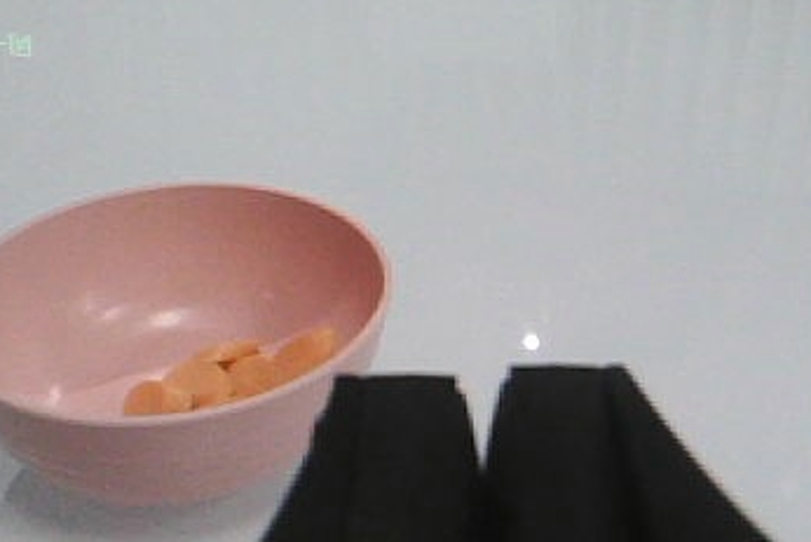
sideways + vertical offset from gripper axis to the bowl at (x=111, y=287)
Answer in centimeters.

It's 12 cm left and 11 cm down.

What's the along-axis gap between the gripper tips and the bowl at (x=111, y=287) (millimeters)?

Around 237 mm forward.

